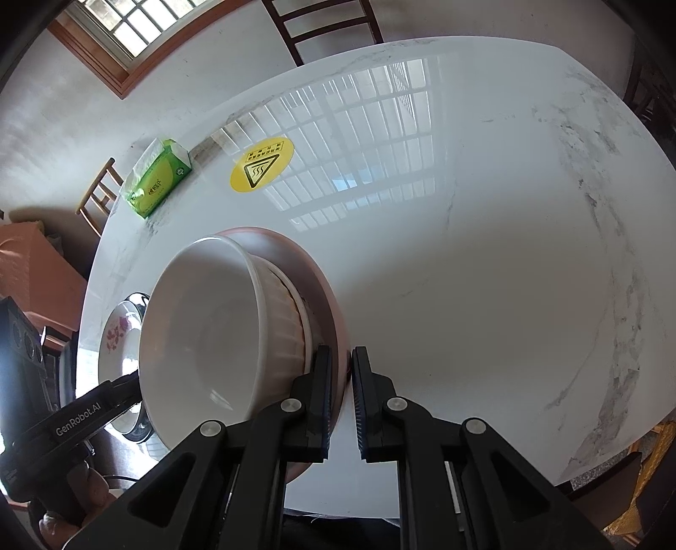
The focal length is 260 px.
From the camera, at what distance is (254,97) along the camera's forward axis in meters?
0.40

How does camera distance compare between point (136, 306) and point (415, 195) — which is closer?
point (415, 195)

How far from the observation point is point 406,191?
21.2 centimetres

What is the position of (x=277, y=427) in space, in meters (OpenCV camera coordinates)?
(-0.017, 0.041, 0.067)

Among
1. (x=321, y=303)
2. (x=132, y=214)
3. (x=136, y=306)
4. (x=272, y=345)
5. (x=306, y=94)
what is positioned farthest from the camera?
(x=132, y=214)

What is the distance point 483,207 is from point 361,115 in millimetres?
189

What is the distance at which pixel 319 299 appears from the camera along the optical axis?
0.12 meters

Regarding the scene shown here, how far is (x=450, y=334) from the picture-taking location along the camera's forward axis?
6.46 inches

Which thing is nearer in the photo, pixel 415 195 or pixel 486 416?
pixel 486 416

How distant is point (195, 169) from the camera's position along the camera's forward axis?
366 mm

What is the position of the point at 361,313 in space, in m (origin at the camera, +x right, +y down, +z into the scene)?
(0.018, 0.019, 0.190)

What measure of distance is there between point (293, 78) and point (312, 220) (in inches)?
15.19

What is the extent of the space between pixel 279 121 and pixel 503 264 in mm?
348

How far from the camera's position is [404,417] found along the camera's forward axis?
0.07 metres

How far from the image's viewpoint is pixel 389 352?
174 millimetres

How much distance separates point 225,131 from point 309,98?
167 mm

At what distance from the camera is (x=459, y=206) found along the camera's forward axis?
0.634 feet

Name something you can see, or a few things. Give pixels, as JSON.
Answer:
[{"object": "white ribbed bowl", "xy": [211, 339]}]
